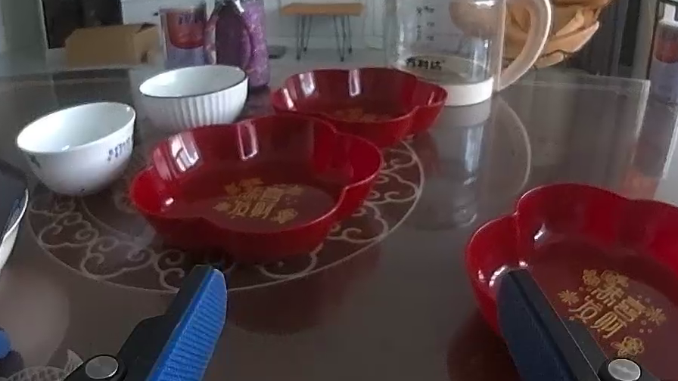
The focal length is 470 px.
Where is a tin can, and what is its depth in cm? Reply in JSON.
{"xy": [675, 44], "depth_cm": 55.9}
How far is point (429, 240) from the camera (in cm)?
31.8
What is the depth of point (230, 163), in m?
0.39
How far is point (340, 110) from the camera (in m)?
0.53
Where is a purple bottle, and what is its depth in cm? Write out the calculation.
Position in the image: (234, 34)
Edges: (206, 23), (263, 17)
Span in the image = sqrt((263 - 206)**2 + (23 - 17)**2) = 57 px
Actual span ~ 7.3 cm
Distance from the camera = focal length * actual span / span in the image = 470 * 7.3 / 57 = 60.2 cm
